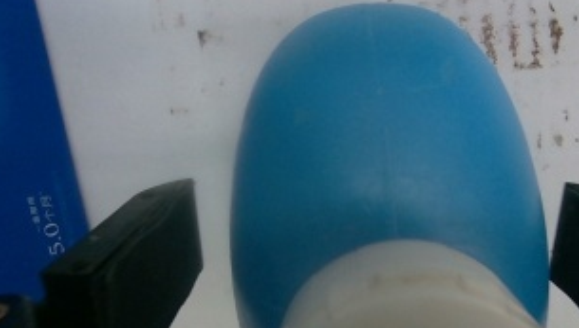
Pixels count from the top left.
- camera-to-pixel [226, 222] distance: 23.9 cm
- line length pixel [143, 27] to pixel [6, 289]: 13.8 cm
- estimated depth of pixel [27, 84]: 21.4 cm
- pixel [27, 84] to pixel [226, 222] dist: 11.9 cm
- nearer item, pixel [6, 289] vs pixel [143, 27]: pixel [6, 289]
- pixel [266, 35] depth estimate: 21.7 cm
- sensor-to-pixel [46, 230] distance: 21.6 cm
